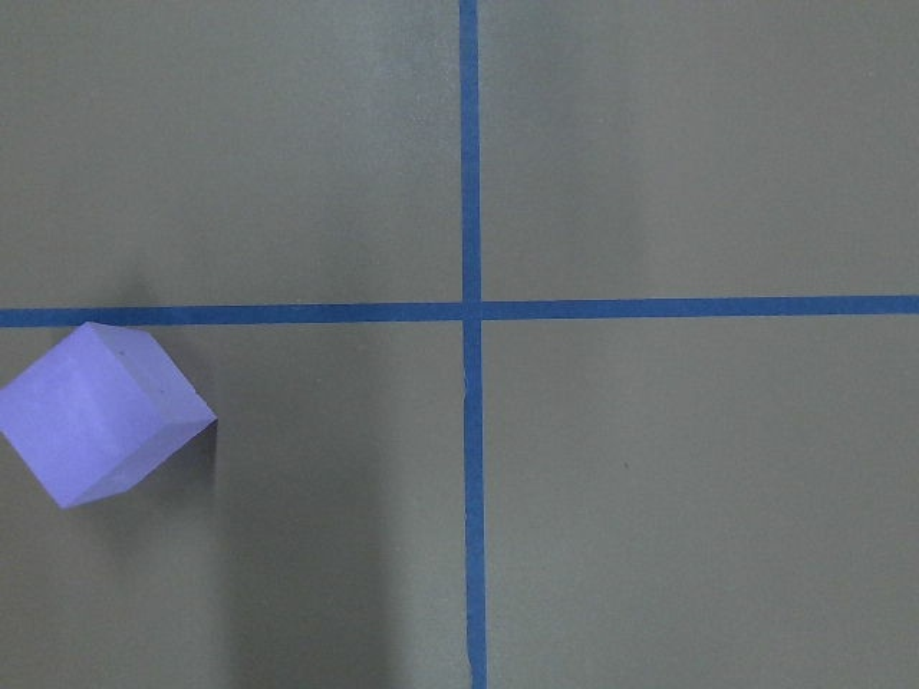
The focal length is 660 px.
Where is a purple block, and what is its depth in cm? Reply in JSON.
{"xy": [104, 412], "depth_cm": 29.3}
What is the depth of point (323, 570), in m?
0.352
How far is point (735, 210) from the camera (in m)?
0.361
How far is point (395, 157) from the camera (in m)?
0.362
